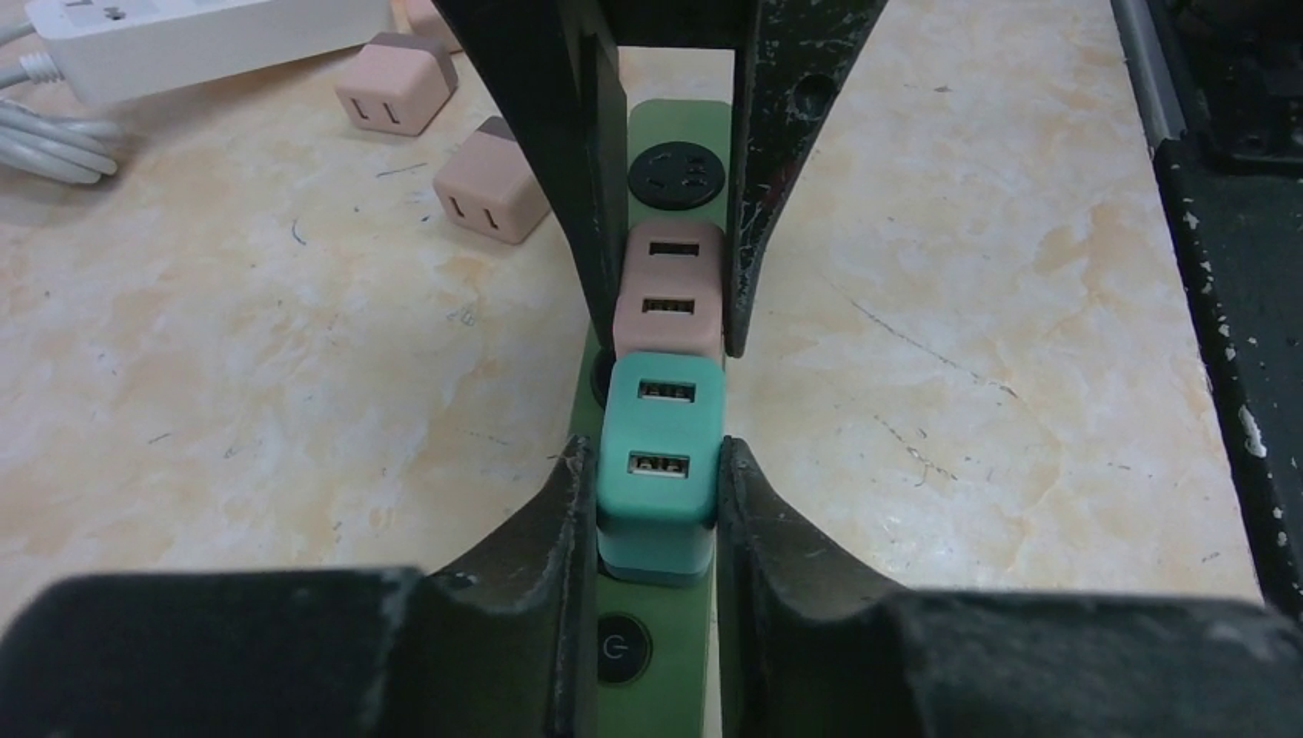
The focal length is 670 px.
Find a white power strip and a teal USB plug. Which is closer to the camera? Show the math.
White power strip: at (132, 46), depth ~ 30.4 cm
Teal USB plug: at (663, 429), depth ~ 13.8 cm
Compare the depths: 13.8 < 30.4
Closer to the camera: teal USB plug
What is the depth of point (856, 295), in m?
0.253
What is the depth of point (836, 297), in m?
0.253
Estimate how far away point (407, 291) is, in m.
0.271
